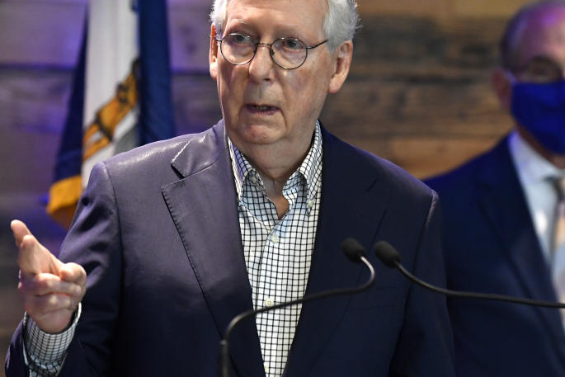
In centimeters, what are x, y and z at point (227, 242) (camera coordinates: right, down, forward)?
(-9, 9, 335)

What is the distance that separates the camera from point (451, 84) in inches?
254

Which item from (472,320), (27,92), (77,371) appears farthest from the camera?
(27,92)

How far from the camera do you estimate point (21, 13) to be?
19.3 ft

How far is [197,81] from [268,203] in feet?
8.68

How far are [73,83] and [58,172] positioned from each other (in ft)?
0.84

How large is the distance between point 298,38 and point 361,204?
346 mm

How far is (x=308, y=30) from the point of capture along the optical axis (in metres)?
3.44

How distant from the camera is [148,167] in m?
3.49

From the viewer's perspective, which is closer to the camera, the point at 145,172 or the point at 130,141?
the point at 145,172

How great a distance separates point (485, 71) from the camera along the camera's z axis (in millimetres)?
6478

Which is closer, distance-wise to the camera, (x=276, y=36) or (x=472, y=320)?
(x=276, y=36)

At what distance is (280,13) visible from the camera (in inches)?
133

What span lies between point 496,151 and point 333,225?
177 cm

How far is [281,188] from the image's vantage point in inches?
143

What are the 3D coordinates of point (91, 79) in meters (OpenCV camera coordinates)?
(-0.50, -0.29, 5.36)

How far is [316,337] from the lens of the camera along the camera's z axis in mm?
3309

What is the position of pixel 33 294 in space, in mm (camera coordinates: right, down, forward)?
(-345, 146, 2810)

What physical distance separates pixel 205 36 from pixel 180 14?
0.11 metres

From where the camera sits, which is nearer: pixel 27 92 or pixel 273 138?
pixel 273 138

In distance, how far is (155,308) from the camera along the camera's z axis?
10.7 feet

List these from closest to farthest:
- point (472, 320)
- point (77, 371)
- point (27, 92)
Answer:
1. point (77, 371)
2. point (472, 320)
3. point (27, 92)

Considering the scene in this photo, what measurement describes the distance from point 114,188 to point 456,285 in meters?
1.64
